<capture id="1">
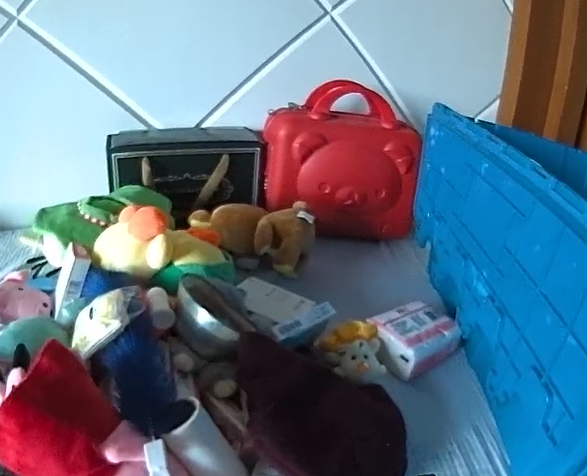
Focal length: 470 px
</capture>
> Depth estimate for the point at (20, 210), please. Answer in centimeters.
84.7
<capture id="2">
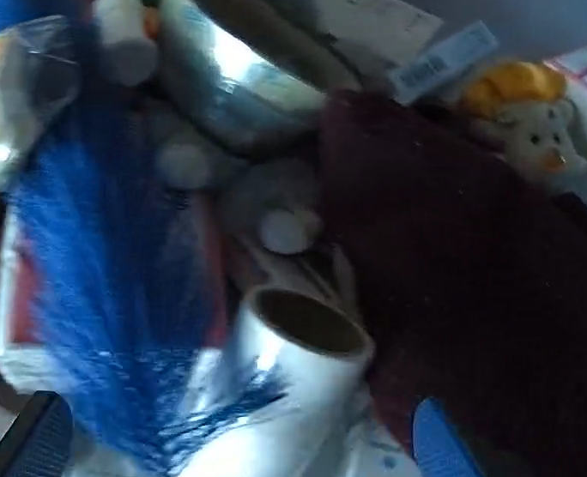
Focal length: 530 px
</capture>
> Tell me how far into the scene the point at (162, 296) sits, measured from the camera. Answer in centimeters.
16.3
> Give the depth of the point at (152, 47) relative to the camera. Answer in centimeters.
21.2
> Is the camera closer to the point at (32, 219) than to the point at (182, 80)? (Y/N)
Y
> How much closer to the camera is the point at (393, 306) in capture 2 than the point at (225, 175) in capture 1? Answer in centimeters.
65.4
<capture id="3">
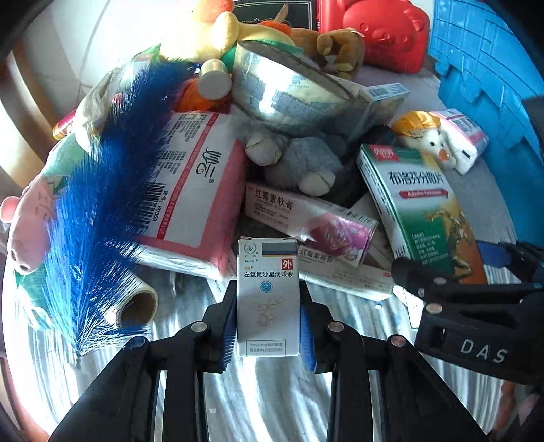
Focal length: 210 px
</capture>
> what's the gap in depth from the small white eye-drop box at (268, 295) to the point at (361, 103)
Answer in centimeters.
4.9
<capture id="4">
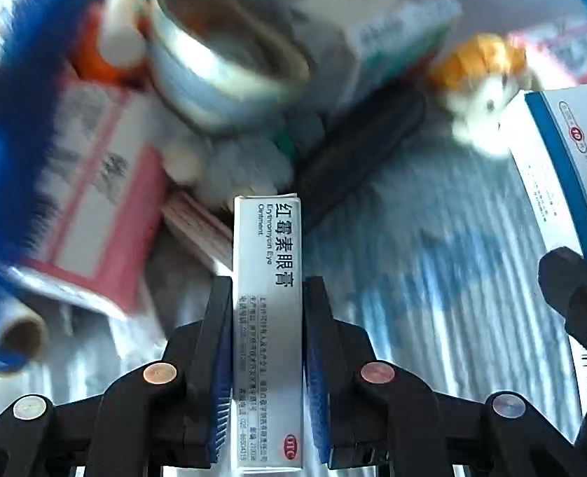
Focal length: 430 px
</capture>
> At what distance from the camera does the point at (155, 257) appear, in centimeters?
24.7
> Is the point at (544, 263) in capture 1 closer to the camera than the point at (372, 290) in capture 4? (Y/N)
N
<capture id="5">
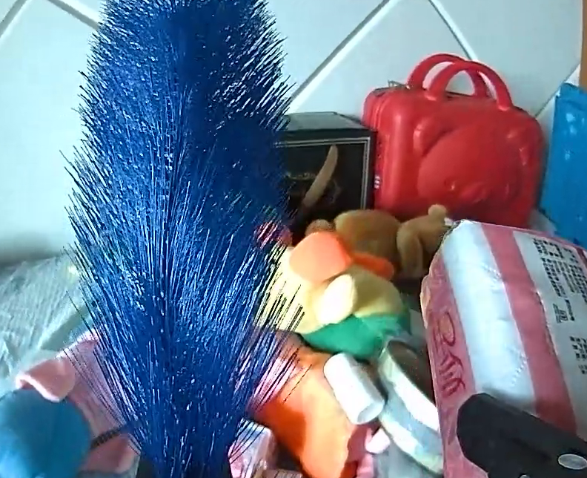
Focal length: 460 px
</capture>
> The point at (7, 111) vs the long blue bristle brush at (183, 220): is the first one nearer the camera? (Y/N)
N
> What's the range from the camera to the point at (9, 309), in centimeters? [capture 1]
49.8
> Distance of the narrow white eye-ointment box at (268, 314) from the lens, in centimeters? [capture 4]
10.4
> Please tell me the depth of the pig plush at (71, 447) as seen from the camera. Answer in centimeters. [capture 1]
28.4
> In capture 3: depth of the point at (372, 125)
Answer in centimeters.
18.3
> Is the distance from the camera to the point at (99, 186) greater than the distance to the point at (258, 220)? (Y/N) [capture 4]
Y
